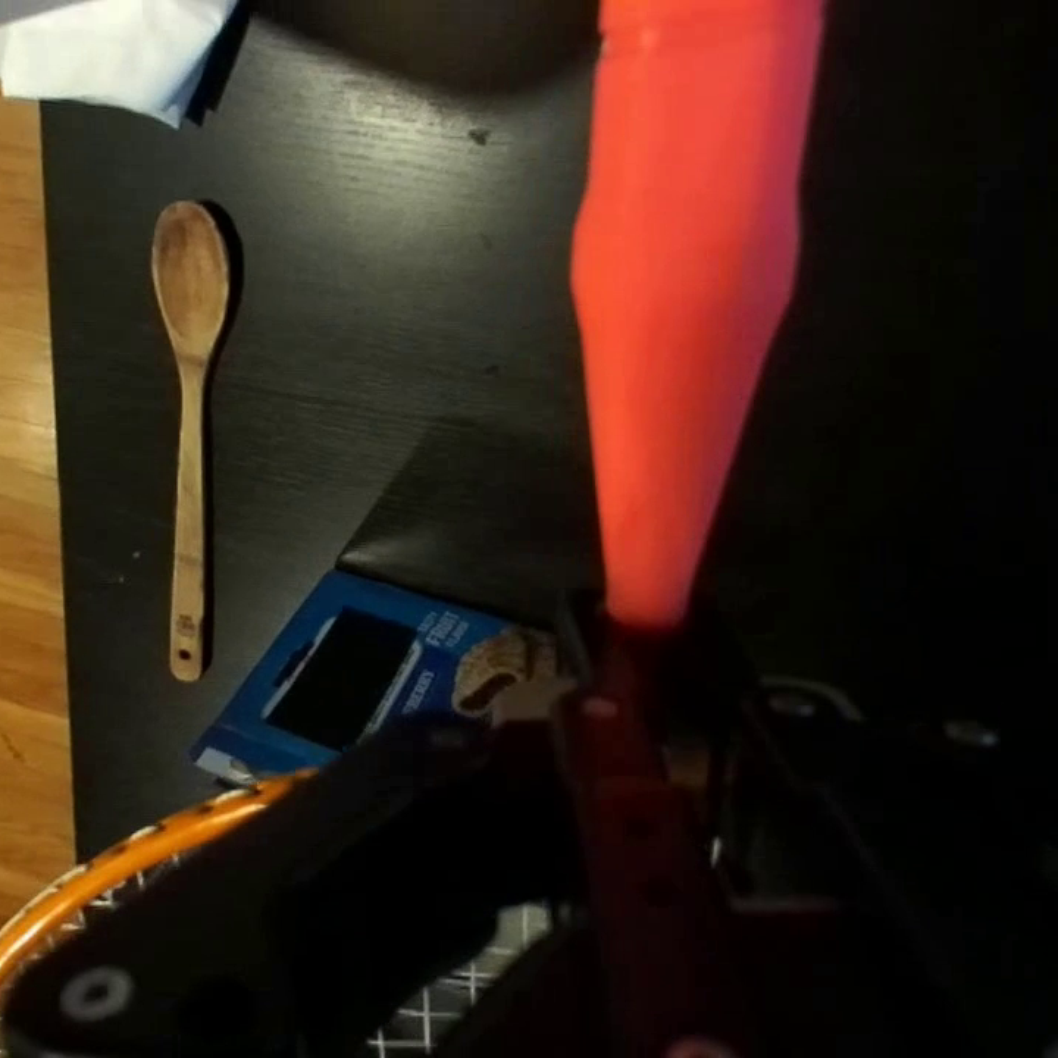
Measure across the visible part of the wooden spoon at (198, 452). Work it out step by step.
True size ≈ 25.3 cm
Opposite edges: (187, 201), (206, 615)
Size in pixels = sqrt((206 - 187)^2 + (615 - 201)^2) = 414 px
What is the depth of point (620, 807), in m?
0.103
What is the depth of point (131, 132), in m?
0.578
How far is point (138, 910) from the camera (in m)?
0.095
